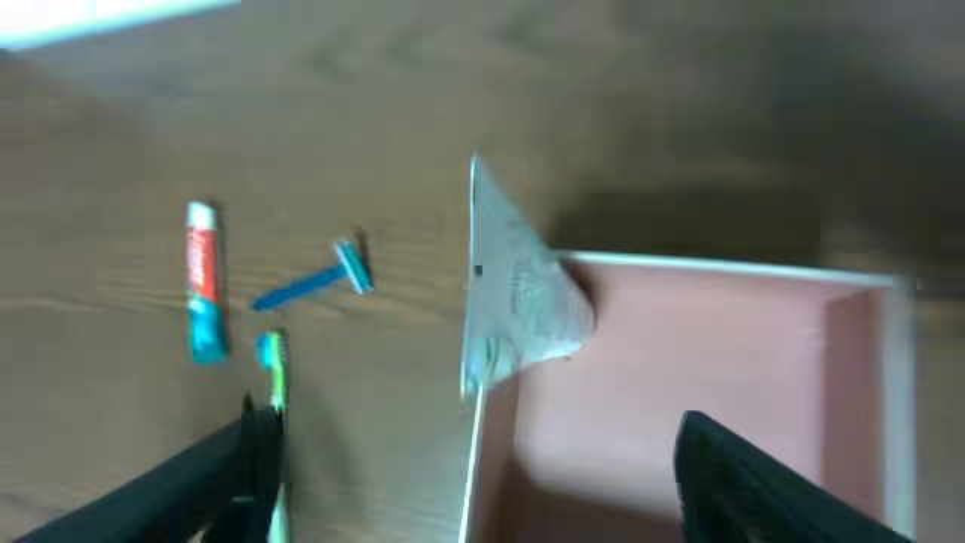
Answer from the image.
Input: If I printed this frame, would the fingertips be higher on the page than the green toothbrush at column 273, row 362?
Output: no
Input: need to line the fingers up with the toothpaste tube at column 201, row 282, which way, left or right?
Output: left
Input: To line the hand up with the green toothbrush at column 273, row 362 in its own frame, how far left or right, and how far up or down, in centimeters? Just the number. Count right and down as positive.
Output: -17, 17
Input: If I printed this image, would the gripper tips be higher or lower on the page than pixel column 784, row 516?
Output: higher
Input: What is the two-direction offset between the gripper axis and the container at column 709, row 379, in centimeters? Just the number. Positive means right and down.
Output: 15, 13
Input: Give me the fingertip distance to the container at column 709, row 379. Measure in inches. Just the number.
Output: 11
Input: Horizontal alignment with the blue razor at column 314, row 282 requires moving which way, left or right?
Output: left
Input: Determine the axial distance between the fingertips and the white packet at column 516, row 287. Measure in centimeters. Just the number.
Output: 10
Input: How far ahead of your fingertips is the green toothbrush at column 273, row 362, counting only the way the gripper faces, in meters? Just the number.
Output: 0.27
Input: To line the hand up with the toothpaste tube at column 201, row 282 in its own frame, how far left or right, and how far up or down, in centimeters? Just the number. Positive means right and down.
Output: -25, 12
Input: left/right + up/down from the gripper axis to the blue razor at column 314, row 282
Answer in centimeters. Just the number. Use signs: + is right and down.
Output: -14, 11
